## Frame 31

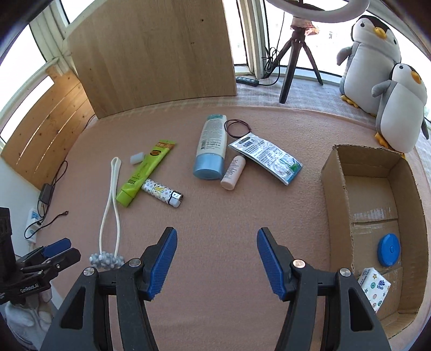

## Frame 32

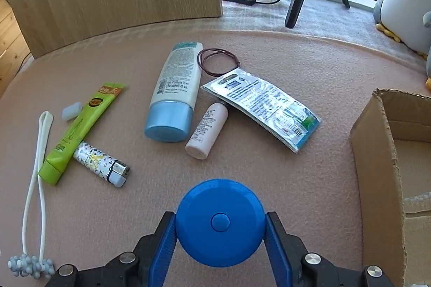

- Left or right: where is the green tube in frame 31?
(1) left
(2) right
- (1)
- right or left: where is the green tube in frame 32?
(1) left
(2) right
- (1)
